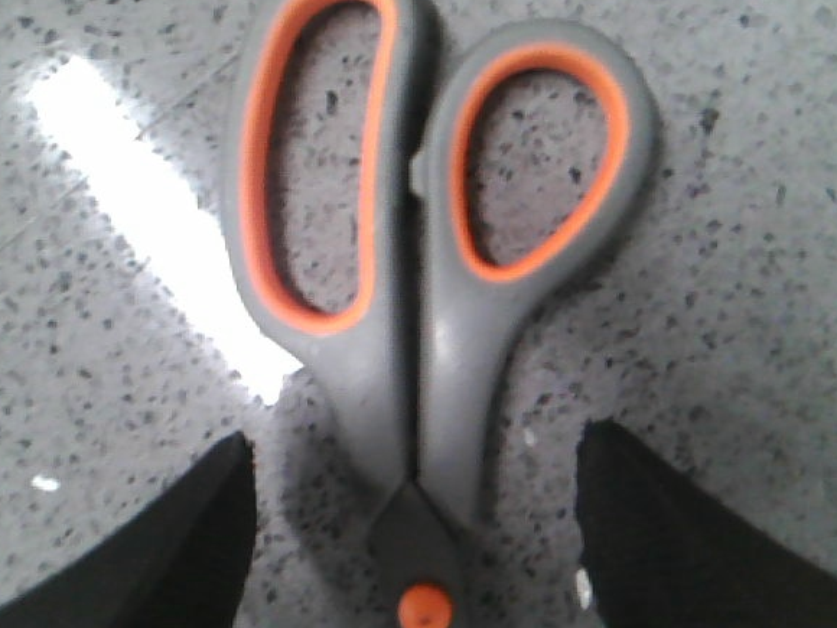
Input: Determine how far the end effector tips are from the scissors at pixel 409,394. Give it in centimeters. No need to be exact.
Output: 2
